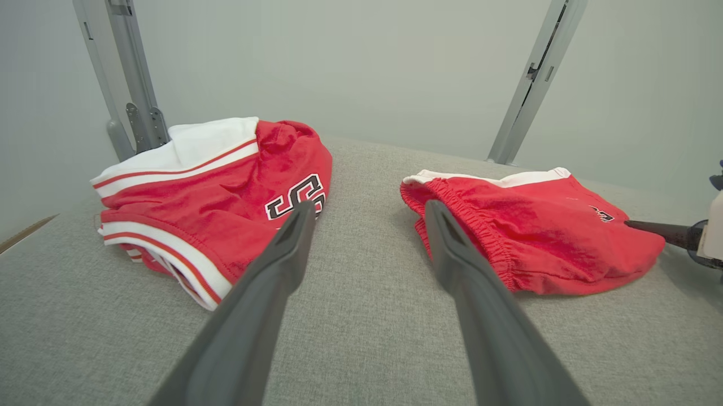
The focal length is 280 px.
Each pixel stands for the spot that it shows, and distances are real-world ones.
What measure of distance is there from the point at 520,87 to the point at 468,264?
30.19 inches

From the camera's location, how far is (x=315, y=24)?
64.2 cm

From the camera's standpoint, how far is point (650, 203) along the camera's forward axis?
416 mm

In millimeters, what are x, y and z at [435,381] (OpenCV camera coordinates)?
(47, 120, 174)

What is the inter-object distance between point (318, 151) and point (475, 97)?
1.822 feet

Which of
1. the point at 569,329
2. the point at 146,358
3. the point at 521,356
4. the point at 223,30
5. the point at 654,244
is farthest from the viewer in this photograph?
the point at 223,30

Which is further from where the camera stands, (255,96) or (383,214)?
(255,96)

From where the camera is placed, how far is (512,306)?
0.064 metres

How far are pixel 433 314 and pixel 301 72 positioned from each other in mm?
673

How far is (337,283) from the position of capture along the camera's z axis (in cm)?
22.0

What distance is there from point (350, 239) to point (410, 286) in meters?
0.069

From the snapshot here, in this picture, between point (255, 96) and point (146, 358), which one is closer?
point (146, 358)

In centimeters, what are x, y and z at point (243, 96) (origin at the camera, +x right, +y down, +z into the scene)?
(-32.5, -27.0, 75.0)

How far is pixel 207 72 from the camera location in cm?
72.0

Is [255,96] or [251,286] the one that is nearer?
[251,286]

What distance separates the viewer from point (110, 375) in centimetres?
15.6

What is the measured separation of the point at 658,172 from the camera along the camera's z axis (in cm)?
76.2

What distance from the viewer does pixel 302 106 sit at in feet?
2.470

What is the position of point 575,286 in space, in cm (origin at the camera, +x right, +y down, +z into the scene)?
(17.3, 7.4, 21.8)

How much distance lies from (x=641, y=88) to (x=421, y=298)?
0.854 meters

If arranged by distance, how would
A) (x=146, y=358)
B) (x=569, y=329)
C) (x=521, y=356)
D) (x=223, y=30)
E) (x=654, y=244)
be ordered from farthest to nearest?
(x=223, y=30)
(x=654, y=244)
(x=569, y=329)
(x=146, y=358)
(x=521, y=356)

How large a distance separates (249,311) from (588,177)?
1006 mm

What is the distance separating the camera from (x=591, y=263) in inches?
8.76
